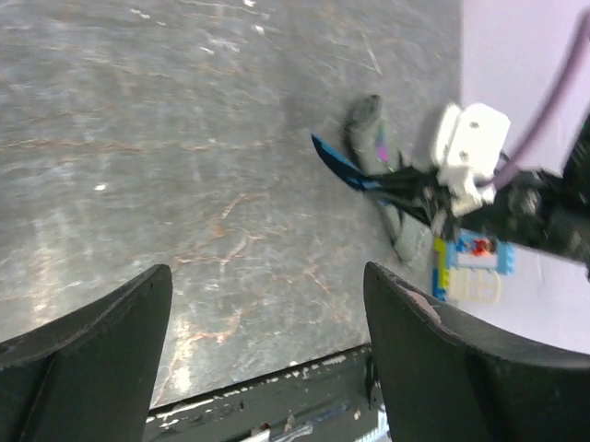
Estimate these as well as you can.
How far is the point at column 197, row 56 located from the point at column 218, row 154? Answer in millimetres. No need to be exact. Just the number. 80
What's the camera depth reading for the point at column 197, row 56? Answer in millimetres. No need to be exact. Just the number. 321
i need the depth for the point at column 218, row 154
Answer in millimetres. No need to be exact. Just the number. 338
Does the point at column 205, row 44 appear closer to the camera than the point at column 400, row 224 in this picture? yes
